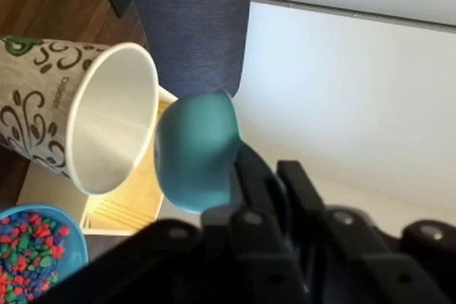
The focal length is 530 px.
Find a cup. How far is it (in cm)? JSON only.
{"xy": [56, 97], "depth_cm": 26.5}
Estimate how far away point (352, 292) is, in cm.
10.5
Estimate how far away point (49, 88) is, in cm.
26.9
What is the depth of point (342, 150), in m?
1.729
